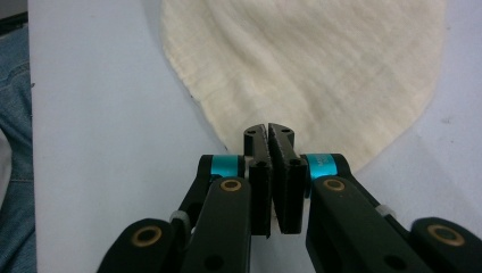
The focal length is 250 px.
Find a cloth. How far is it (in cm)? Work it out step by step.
Pixel: (320, 66)
Edge pixels: (185, 84), (434, 84)
Apparent size = 434 − 185 = 249 px
Physical size ≈ 12.6 cm
Depth = focal length × physical size / apparent size = 250 × 12.6 / 249 = 12.7 cm
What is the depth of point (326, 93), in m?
0.124
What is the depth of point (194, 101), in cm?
13.0
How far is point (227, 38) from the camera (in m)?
0.145
